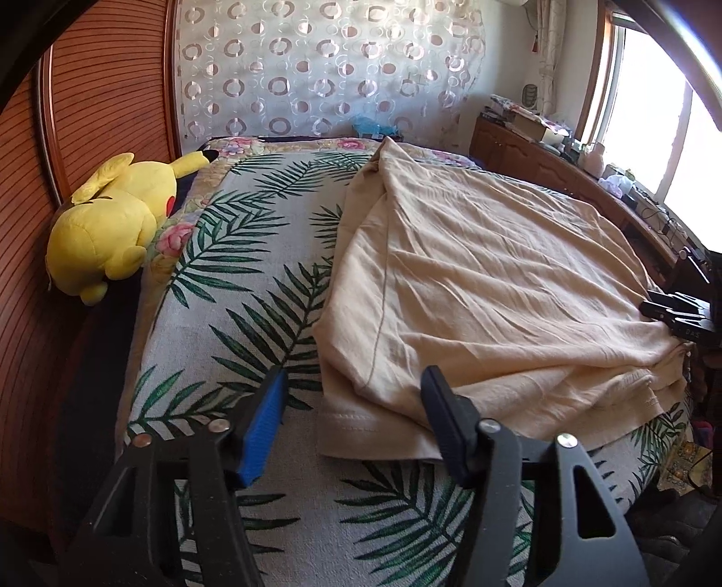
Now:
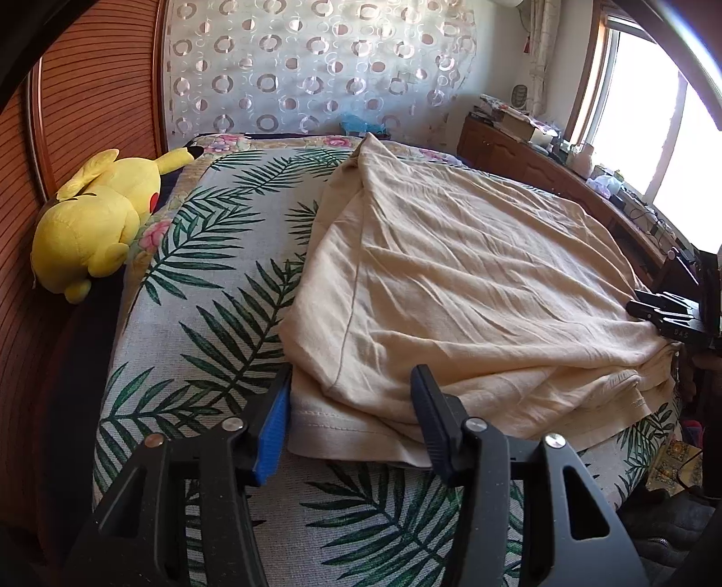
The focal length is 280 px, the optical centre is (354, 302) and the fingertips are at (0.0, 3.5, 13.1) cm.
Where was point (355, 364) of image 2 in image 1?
[388, 364]
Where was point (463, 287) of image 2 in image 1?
[486, 290]
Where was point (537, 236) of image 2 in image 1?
[553, 238]
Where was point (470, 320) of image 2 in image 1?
[494, 322]
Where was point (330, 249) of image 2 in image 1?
[359, 253]
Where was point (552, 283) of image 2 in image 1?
[569, 285]
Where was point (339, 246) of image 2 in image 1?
[366, 250]
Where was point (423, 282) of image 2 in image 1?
[449, 286]
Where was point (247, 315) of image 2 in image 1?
[279, 318]
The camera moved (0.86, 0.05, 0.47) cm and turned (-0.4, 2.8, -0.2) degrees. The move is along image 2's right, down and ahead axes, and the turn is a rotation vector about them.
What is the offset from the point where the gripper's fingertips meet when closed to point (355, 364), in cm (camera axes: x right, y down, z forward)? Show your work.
Match in image 1: (388, 364)
Lens distortion: small
With the camera's turn undone = (388, 364) rotated by (0.4, -2.8, 0.2) degrees = (374, 362)
Disparity in x = 374 - 355 = 19 px
Pixels from centre = 374 - 354 = 20 px
Depth = (focal length * move right - pixels from centre * move ahead) / disparity = (280 * 0.86 - 20 * 0.47) / 19 = (240.8 - 9.4) / 19 = 231.4 / 19 = 12.2 cm
Right of the camera = (x - centre x) * depth / focal length = (355 - 354) * 12.2 / 280 = 0.0 cm
Down from the camera = (y - centre y) * depth / focal length = (364 - 302) * 12.2 / 280 = 2.7 cm
Offset = (right, down, depth) - fingertips = (0.0, 2.7, 12.2) - (0.0, 3.5, 13.1) = (0.0, -0.8, -0.9) cm
Between the fingers? yes
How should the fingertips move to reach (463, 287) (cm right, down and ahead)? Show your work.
Match in image 1: (486, 290)
Lens distortion: small
With the camera's turn undone = (486, 290) rotated by (0.4, -2.8, 0.2) degrees = (470, 289)
Disparity in x = 470 - 463 = 7 px, too small to triangulate
Estimated depth: about 16.4 cm
Right of the camera: about 6.8 cm
Down from the camera: about -1.0 cm
Offset = (right, down, depth) - fingertips = (6.8, -1.0, 16.4) - (0.0, 3.5, 13.1) = (6.8, -4.5, 3.3) cm
Between the fingers? no
